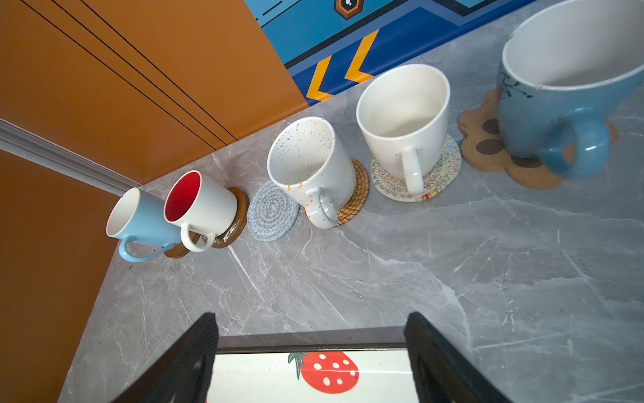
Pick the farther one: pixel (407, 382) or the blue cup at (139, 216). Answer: the blue cup at (139, 216)
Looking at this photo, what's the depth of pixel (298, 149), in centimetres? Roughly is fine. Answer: 31 centimetres
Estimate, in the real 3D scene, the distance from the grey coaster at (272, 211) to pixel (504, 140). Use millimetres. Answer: 308 millimetres
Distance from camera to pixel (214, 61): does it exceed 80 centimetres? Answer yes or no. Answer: no
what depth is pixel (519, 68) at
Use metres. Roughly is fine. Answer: 0.19 metres
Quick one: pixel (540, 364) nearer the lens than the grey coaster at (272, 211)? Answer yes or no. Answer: yes
